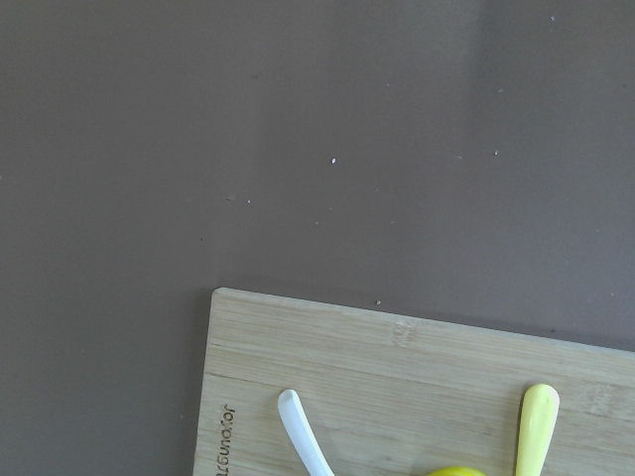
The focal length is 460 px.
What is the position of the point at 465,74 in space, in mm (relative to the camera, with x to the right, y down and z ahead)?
(102, -112, 319)

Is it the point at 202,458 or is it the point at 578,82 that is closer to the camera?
the point at 578,82

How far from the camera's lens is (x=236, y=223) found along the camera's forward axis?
354 millimetres

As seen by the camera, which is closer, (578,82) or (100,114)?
(578,82)

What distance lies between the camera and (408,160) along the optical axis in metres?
0.328

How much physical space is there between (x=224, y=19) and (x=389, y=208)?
19.0 cm

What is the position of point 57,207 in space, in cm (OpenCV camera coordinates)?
(-21.8, -2.4, 38.2)

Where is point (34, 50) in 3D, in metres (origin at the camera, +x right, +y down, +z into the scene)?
(-0.236, -0.155, 0.378)

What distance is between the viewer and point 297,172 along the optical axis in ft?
1.127

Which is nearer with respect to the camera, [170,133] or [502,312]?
[502,312]

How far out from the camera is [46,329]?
1.277ft

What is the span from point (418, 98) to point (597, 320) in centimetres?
19.6

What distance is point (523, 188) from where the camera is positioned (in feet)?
1.035

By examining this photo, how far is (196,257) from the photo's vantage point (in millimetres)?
362

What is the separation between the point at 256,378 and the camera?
340 millimetres

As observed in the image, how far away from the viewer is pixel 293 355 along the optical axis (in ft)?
1.096

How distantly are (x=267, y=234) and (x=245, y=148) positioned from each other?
6.8cm

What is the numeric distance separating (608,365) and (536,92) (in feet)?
0.612

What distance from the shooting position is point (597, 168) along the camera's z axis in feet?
1.005

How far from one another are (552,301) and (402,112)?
0.551 ft

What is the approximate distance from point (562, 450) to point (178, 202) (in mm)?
327
